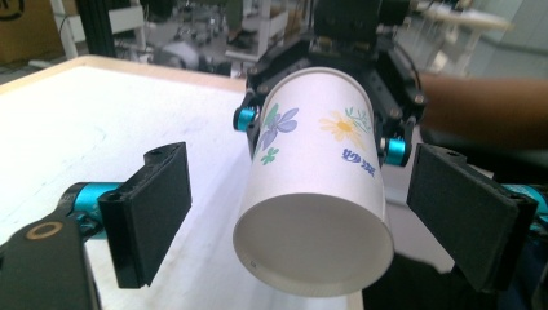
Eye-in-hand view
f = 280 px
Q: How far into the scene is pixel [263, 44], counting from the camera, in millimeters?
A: 2525 mm
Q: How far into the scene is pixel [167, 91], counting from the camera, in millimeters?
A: 495 mm
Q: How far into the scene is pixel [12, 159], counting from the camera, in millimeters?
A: 305 mm
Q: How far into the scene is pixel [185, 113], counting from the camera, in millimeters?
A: 437 mm
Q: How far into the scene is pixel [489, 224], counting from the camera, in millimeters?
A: 67 mm
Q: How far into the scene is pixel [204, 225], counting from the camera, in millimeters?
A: 263 mm
